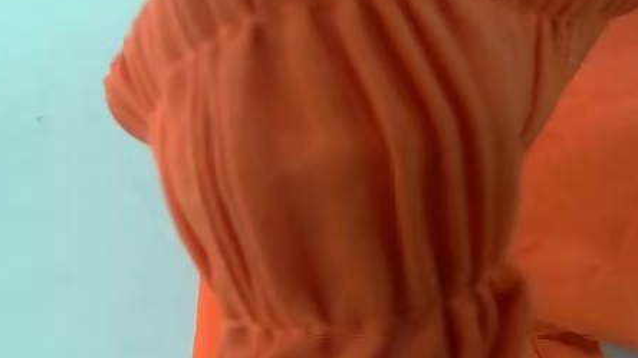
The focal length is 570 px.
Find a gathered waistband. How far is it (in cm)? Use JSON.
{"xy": [352, 163], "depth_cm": 5.8}
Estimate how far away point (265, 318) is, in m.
0.064
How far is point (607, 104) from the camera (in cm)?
16.3
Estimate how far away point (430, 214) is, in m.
0.060
